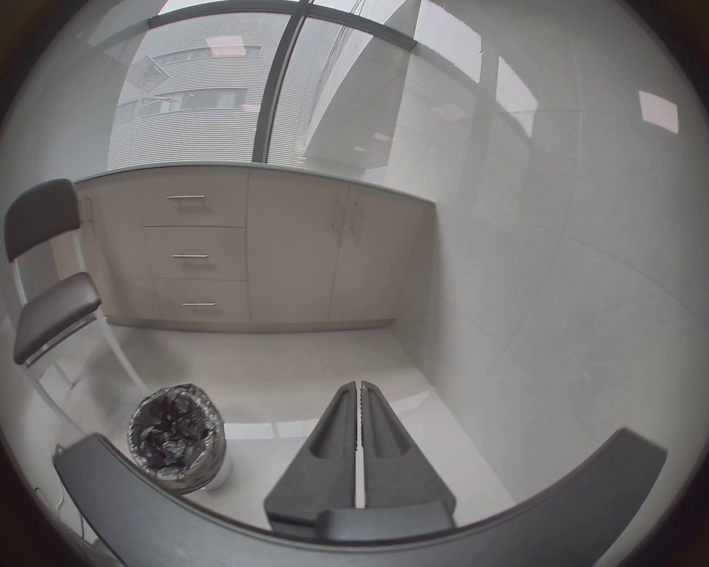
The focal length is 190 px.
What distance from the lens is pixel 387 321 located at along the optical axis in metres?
1.186

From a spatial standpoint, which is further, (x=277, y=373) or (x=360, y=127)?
(x=360, y=127)

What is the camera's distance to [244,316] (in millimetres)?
809

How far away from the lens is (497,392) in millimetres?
524

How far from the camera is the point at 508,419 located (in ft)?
1.508

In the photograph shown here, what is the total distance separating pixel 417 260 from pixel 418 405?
27.25 inches

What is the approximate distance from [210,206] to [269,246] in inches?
10.62

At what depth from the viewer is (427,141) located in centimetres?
82.0

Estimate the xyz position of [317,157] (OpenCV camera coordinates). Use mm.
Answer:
(-224, -776, 1033)

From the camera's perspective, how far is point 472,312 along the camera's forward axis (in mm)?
658

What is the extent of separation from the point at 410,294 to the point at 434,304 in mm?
184

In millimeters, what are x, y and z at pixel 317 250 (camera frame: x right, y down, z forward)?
(-152, -139, 776)

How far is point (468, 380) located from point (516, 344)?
0.835 feet

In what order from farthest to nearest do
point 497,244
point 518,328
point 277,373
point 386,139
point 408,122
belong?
point 386,139, point 408,122, point 277,373, point 497,244, point 518,328

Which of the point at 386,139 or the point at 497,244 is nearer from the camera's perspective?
the point at 497,244

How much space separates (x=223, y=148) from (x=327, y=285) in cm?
105.5

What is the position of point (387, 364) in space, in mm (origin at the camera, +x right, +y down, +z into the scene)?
(168, 410, 923)

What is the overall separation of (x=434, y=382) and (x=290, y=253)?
0.879 metres

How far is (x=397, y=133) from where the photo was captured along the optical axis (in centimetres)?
105.4

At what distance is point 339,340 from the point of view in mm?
1026

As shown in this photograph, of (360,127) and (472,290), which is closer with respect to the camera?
(472,290)

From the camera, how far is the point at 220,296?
728 mm

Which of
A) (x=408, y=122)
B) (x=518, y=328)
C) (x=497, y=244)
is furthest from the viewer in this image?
(x=408, y=122)
